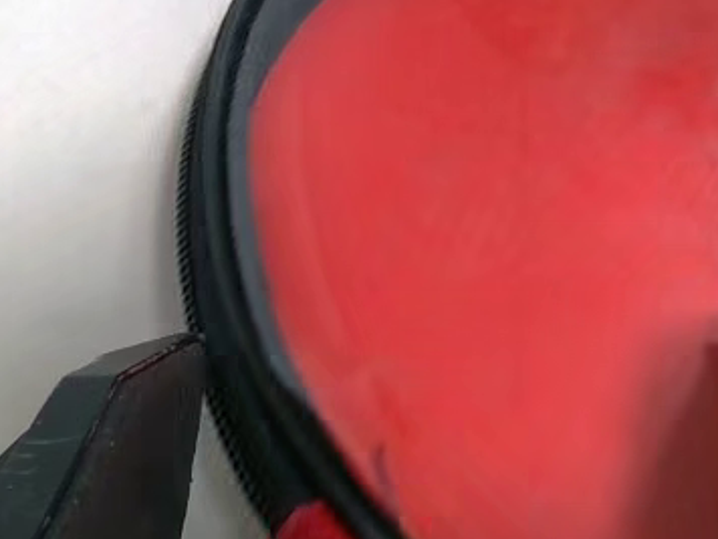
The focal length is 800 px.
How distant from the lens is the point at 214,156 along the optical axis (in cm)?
10.7

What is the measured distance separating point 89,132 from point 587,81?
84 mm

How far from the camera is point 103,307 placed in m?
0.122

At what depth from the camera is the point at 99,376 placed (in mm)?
78

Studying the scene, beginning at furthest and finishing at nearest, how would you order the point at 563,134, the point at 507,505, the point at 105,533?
1. the point at 563,134
2. the point at 507,505
3. the point at 105,533

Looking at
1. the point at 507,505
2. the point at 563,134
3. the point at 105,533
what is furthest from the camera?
the point at 563,134

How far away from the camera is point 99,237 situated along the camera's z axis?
12.7cm

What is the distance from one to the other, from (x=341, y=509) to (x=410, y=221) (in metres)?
0.043

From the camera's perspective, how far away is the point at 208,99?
11.3 centimetres

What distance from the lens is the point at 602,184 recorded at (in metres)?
0.117

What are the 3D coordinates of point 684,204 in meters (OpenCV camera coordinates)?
(0.048, -0.010, 0.116)

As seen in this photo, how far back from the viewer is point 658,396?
0.333 feet

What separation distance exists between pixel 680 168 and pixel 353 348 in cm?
5.9

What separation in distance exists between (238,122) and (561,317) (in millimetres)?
52

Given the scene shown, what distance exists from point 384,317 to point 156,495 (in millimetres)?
36

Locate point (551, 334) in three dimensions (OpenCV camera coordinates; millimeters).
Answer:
(25, 9, 105)

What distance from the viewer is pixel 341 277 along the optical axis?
10.4cm

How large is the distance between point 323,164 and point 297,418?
1.55 inches

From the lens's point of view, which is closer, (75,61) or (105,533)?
(105,533)

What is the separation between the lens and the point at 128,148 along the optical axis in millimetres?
135

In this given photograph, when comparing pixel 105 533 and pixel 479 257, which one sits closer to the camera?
pixel 105 533

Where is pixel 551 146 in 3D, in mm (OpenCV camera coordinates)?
(29, -19, 120)

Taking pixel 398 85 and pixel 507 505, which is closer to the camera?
pixel 507 505
